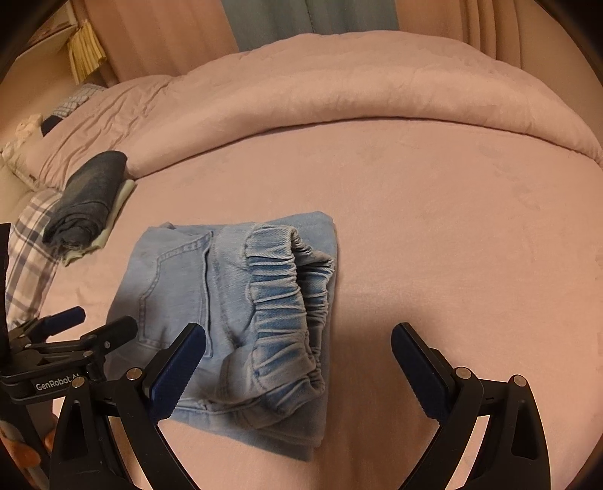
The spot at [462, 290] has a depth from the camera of 6 inches.
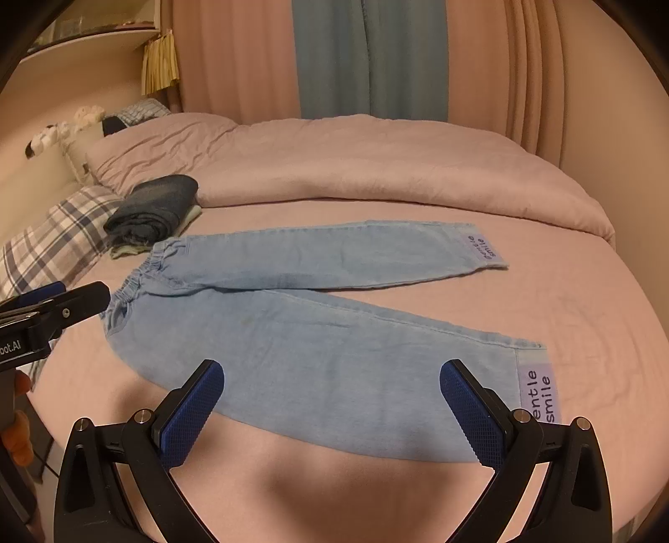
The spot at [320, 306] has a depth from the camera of 11 inches.
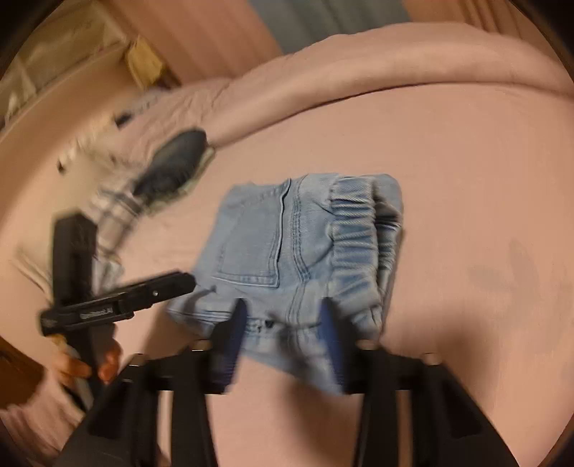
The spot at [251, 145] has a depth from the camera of 19 inches.
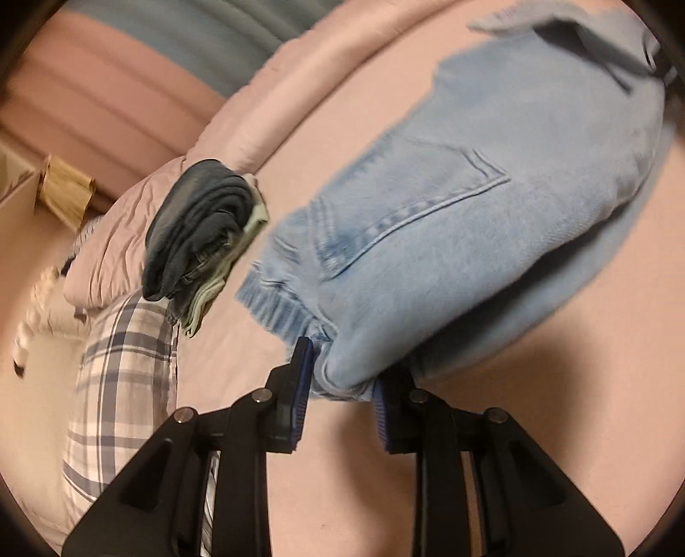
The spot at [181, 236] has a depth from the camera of 11 inches.
